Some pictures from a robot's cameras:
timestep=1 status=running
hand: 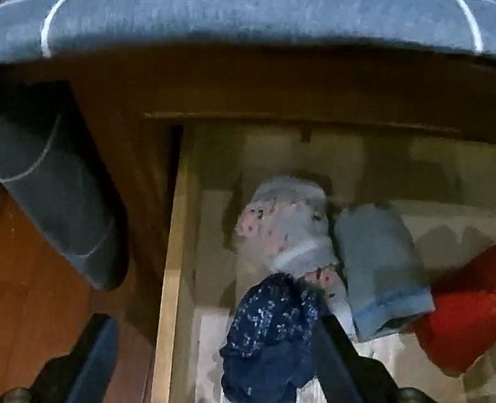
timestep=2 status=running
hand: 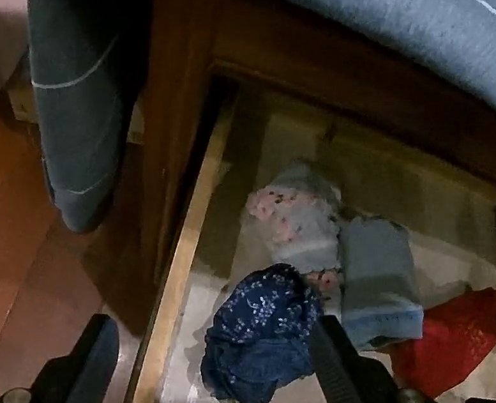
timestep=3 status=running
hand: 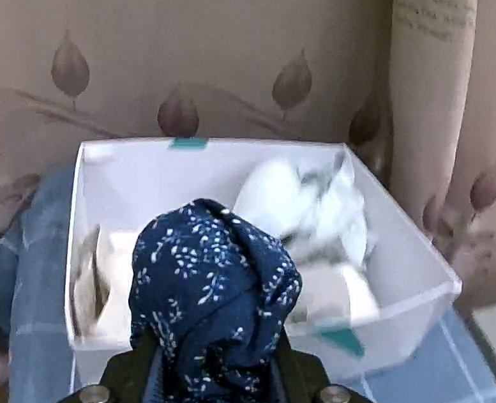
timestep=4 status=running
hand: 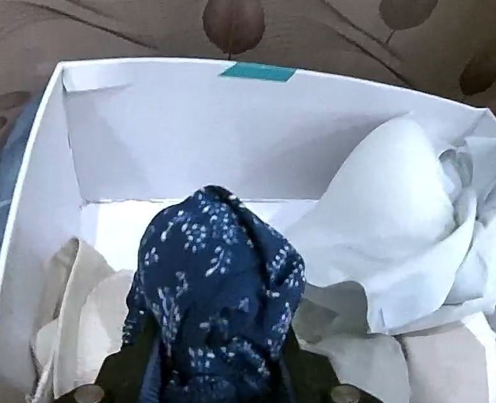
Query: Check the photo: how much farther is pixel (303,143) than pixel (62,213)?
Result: Approx. 2.5 inches
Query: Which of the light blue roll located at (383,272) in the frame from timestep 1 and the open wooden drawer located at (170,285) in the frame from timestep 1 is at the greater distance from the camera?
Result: The light blue roll
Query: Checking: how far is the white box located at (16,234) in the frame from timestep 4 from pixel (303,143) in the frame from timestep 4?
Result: Approx. 7.3 inches
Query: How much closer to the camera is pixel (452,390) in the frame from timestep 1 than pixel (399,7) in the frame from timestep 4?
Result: 2.6 inches
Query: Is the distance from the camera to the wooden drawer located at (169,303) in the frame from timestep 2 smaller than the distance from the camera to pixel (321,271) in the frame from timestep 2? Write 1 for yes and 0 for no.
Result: 1
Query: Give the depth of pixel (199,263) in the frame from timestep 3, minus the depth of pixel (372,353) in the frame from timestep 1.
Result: -6.4 inches
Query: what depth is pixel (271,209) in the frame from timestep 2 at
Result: Approx. 11.0 inches
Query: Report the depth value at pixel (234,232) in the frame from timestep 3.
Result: Approx. 4.3 inches
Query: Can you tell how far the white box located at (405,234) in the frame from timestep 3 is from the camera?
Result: Approx. 13.7 inches
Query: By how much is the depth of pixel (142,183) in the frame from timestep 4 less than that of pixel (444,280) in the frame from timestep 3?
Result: 1.7 inches
